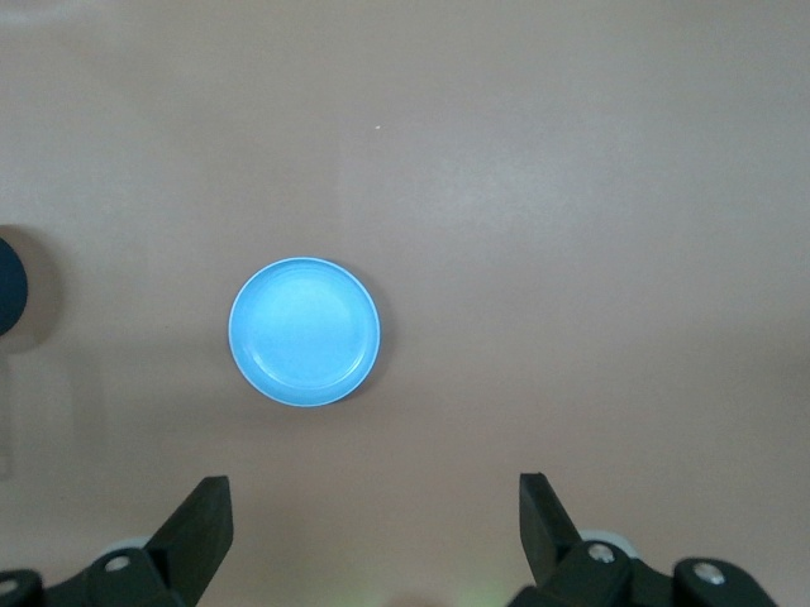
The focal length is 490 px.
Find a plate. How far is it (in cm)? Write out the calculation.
Position in the image: (305, 321)
Opposite edges: (229, 332), (380, 332)
Apparent span = 380 - 229 = 151 px
Physical span ≈ 19.7 cm
Depth = focal length · physical span / apparent span = 490 · 19.7 / 151 = 63.9 cm
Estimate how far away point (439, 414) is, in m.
0.67
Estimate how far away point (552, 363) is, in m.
0.66
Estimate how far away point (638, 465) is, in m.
0.67
